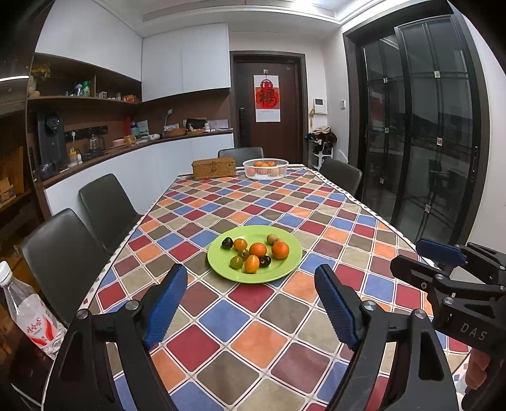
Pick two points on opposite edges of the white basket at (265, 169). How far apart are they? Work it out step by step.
Actual size ~ 23.5 cm
Edge pixels: (244, 169), (287, 169)
Apparent size = 287 - 244 = 43 px
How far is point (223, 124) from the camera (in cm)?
208.1
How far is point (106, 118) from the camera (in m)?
1.380
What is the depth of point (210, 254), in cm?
43.0
